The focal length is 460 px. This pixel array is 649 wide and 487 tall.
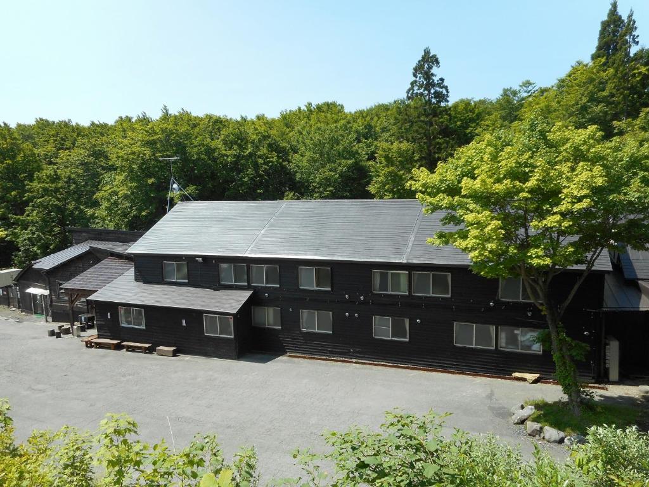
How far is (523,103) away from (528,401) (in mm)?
46673

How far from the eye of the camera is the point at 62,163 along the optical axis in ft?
183

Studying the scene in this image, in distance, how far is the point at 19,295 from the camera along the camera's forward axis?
37875 millimetres

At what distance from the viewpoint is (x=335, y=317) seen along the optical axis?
23047 mm

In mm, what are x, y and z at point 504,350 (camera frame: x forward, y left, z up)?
(20078, -7823, -4650)

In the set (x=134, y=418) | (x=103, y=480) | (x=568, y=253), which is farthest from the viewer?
(x=134, y=418)

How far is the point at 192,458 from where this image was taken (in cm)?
589

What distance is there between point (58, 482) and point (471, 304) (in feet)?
57.2

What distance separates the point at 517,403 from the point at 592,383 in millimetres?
3976

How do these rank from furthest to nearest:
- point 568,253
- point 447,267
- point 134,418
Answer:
point 447,267 > point 134,418 > point 568,253

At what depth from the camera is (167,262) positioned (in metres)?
26.8

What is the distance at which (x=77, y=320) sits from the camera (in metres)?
33.7

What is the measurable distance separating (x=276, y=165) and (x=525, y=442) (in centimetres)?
4268

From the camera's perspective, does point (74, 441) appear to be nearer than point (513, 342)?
Yes

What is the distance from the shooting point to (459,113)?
55188 millimetres

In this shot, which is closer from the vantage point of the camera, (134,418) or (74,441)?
(74,441)

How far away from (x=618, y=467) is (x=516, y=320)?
1345 centimetres

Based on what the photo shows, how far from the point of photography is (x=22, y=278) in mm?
36719

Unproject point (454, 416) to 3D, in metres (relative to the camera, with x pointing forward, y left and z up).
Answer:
(16.88, -4.77, -6.32)

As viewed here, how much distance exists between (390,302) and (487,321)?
4.37m

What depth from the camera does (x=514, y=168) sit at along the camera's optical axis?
15023 millimetres

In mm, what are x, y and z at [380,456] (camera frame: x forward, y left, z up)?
(6082, -740, -2804)

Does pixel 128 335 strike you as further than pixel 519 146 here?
Yes
